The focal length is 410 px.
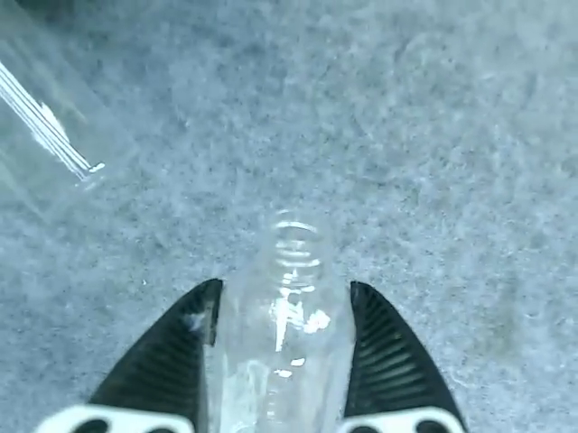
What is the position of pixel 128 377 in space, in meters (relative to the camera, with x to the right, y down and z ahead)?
(-0.033, 0.031, 0.079)

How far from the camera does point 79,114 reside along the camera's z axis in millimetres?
158

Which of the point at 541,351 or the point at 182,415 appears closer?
the point at 182,415

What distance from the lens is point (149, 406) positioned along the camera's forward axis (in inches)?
3.03

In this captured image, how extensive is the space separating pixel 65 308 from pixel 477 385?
0.201 metres

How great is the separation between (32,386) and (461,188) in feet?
0.707

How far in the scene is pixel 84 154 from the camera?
0.162 m

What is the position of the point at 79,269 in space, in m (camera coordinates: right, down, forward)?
(-0.094, 0.022, 0.175)

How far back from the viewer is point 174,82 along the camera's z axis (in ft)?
0.515

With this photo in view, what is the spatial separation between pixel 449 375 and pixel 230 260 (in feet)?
0.408

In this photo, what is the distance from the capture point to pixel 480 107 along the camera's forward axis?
16.8 cm

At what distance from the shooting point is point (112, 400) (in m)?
0.073

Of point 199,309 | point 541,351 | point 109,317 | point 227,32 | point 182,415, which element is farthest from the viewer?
point 541,351

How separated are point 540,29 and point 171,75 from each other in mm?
146

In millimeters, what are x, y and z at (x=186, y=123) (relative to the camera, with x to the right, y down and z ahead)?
(-45, -37, 161)

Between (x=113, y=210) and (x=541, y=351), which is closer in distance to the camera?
(x=113, y=210)

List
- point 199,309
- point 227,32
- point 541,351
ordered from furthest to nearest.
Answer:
point 541,351 > point 227,32 > point 199,309

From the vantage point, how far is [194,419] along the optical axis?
7.9 cm

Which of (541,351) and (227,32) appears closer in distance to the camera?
(227,32)

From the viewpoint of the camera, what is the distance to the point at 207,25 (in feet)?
0.500

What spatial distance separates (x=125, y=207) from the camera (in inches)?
6.66

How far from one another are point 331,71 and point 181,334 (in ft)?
0.373

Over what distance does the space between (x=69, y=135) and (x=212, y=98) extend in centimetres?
5.8
